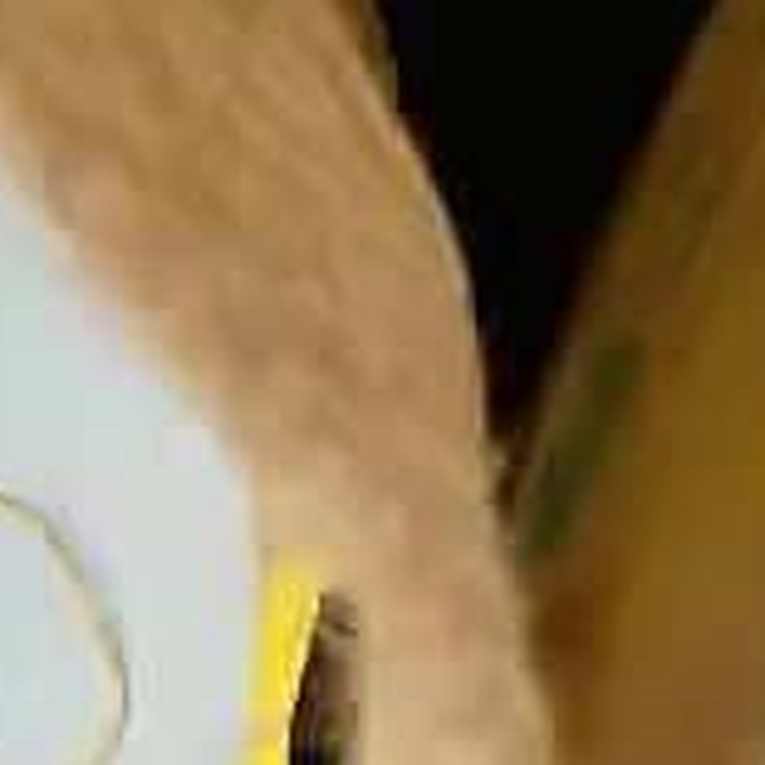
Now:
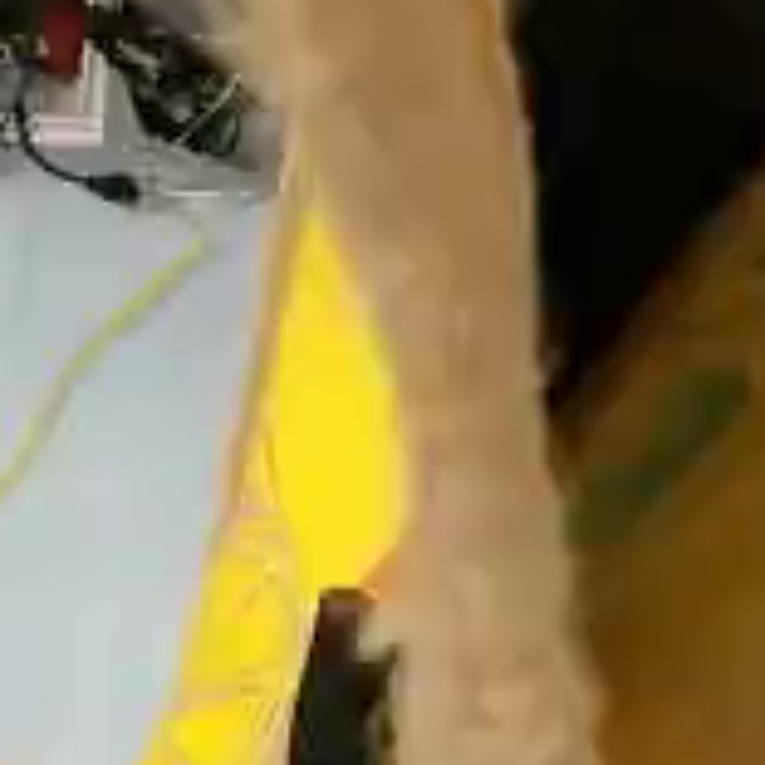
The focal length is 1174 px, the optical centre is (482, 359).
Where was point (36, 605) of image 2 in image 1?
out of view
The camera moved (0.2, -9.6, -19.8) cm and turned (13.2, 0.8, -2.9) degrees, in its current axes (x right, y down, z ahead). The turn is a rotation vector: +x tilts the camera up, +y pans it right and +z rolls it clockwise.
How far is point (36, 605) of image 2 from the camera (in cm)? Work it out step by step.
Match in image 1: out of view, so can't triangulate
Estimated depth ≈ 138.1 cm
